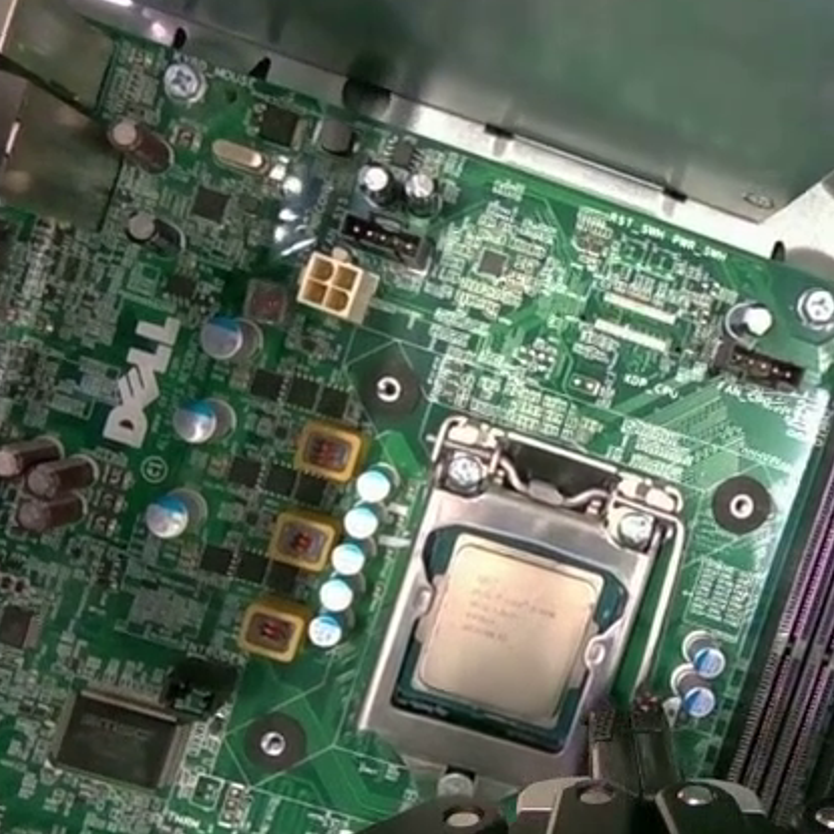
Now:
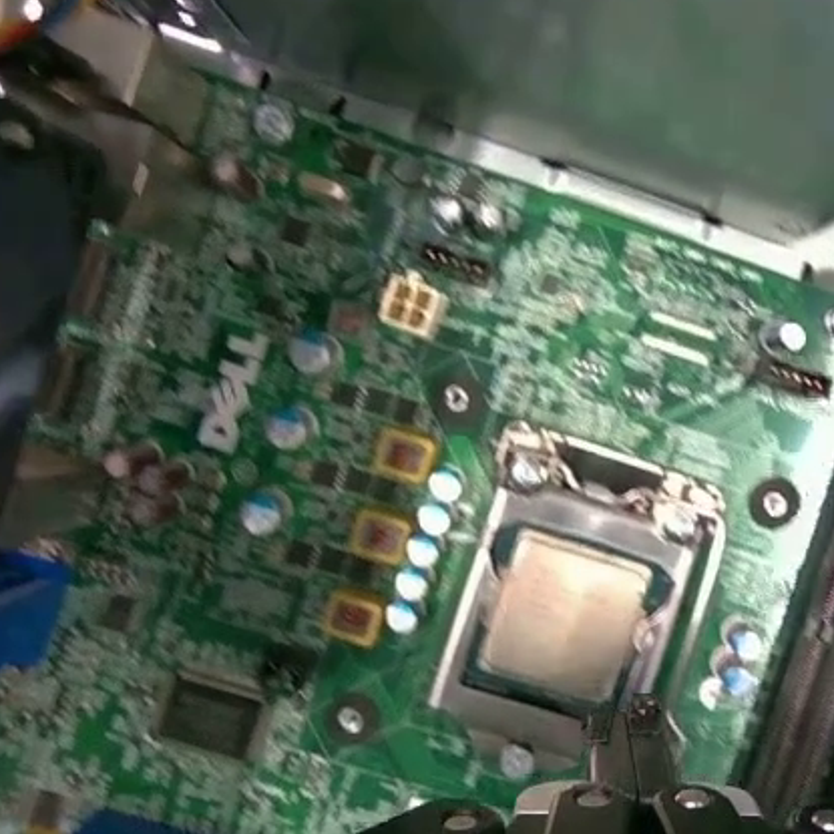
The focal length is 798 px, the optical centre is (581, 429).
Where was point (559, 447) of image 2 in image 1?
[501, 442]
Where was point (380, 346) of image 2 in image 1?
[304, 331]
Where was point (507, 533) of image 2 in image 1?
[442, 538]
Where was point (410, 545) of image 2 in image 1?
[336, 551]
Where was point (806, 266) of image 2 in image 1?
[778, 244]
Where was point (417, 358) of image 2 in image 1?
[344, 345]
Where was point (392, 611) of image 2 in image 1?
[316, 625]
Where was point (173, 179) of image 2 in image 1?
[65, 143]
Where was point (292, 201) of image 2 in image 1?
[206, 171]
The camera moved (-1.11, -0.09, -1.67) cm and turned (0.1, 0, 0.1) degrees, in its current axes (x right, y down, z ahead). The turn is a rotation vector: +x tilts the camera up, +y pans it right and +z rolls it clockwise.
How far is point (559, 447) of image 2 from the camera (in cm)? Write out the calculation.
Match in image 1: (501, 442)
Lens distortion: small
Without the rotation = (501, 442) rotated by (-0.1, 0, -0.1) degrees = (501, 444)
Parallax in x = 501 - 559 = -58 px
Pixels from centre = 501 - 581 = -80 px
Depth = (focal length · move right - pixels from centre · move ahead) / parallax = (798 · (-1.11) - (-80) · (-1.67)) / (-58) = (-885.78 - 133.6) / (-58) = -1019.38 / (-58) = 17.6 cm
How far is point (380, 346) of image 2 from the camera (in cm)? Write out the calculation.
Match in image 1: (304, 331)
Lens distortion: small
Without the rotation = (304, 331) rotated by (-0.1, 0, -0.1) degrees = (304, 333)
Parallax in x = 304 - 380 = -76 px
Pixels from centre = 304 - 581 = -277 px
Depth = (focal length · move right - pixels from centre · move ahead) / parallax = (798 · (-1.11) - (-277) · (-1.67)) / (-76) = (-885.78 - 462.59) / (-76) = -1348.37 / (-76) = 17.7 cm
